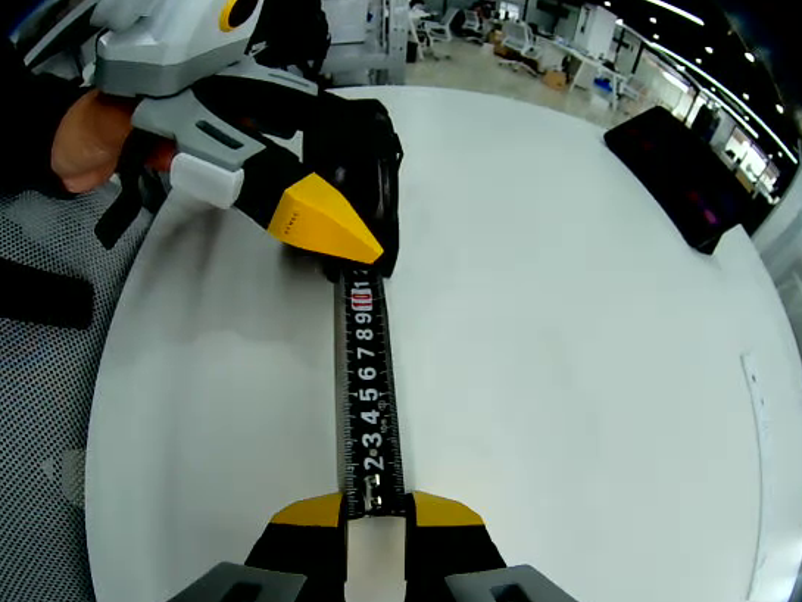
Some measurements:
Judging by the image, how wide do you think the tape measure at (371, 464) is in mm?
Around 23 mm.
